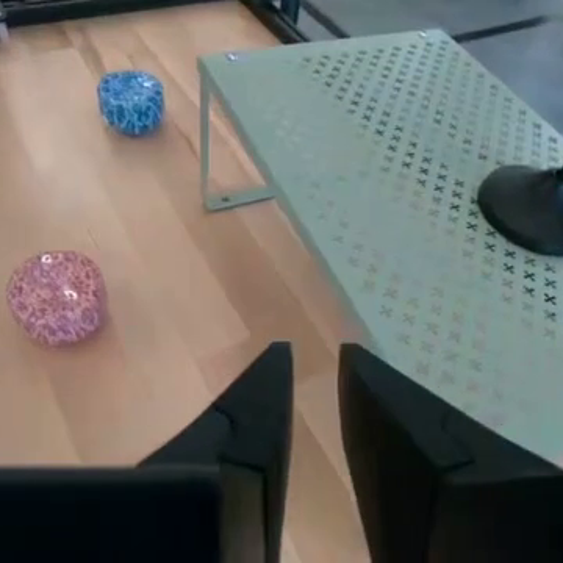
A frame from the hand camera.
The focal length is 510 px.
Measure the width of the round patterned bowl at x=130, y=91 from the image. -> 5.7 cm
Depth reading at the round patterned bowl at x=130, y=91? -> 47.6 cm
